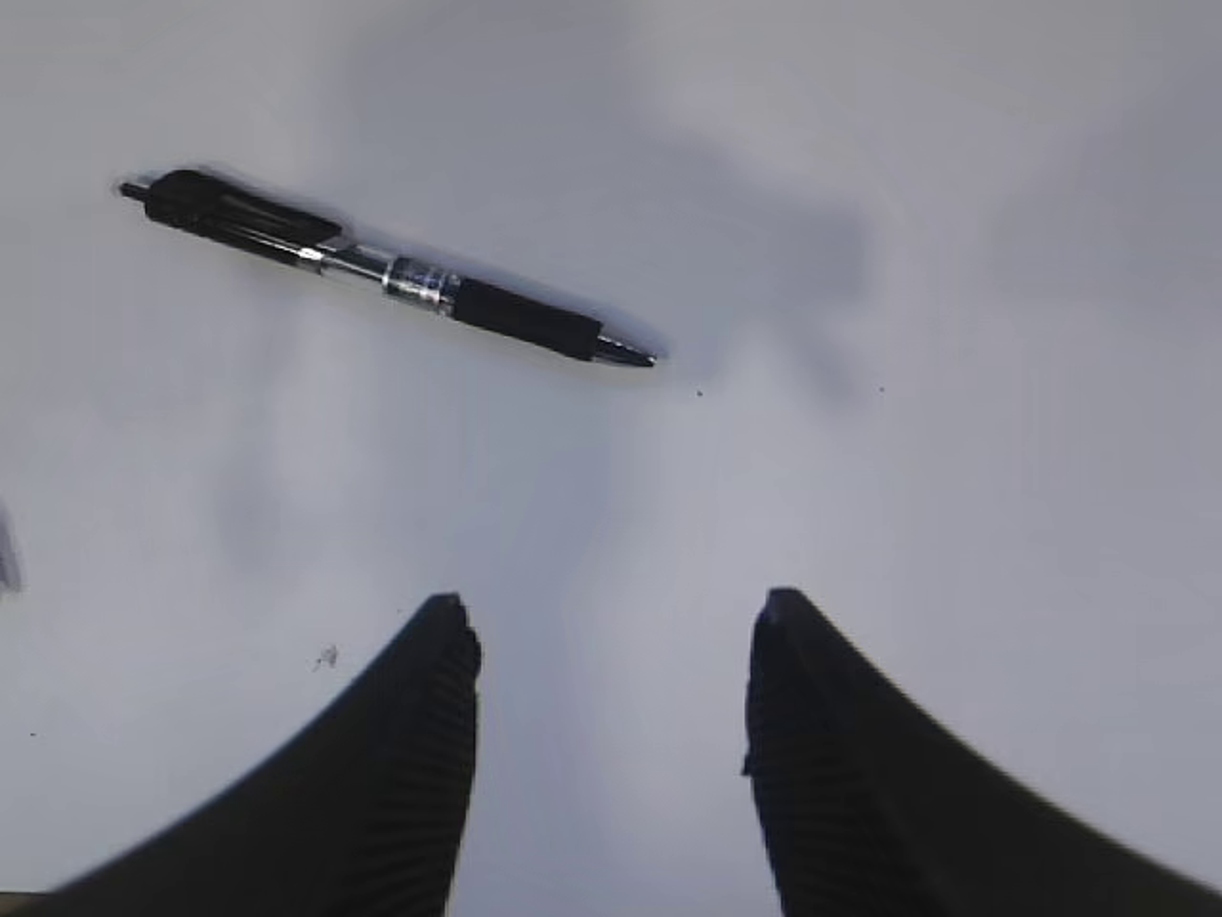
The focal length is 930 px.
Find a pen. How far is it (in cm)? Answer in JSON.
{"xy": [205, 205], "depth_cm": 24.6}
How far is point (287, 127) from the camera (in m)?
0.249
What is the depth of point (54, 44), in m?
0.252
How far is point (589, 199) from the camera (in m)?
0.245
